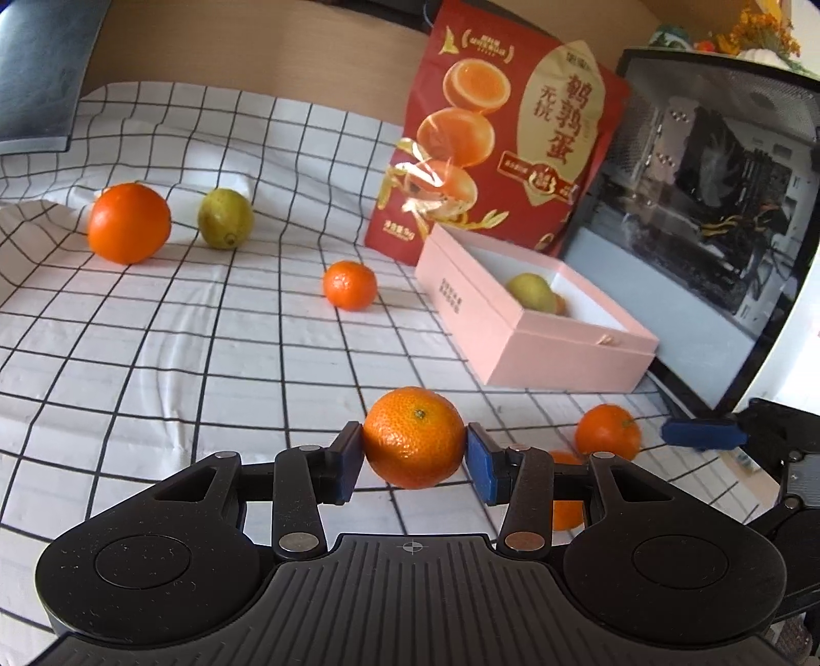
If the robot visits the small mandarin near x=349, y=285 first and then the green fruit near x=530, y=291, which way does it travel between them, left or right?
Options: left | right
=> right
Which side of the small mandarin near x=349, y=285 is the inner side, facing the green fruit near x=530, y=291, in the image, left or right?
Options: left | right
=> right
